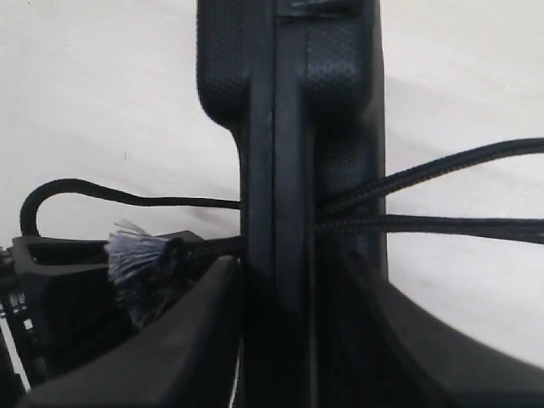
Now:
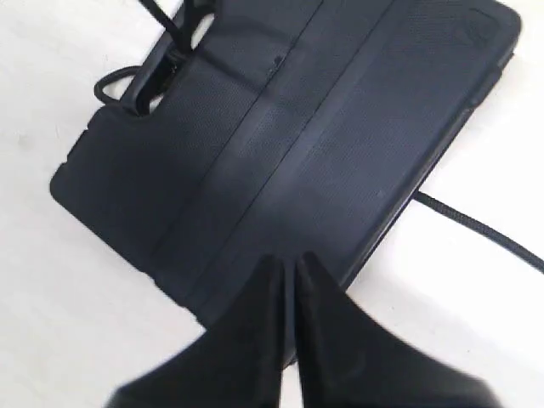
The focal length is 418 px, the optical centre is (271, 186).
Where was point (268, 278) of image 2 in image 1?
on the gripper
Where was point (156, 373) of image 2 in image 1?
on the gripper
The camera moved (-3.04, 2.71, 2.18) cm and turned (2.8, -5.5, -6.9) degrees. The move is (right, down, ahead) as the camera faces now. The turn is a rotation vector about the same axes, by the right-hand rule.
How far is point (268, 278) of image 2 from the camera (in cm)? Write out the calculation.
Same point in image 1: it moves with the camera, so can't triangulate
Depth by eye: about 9.9 cm
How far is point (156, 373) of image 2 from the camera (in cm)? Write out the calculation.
Same point in image 1: it moves with the camera, so can't triangulate
Depth by eye: about 6.1 cm
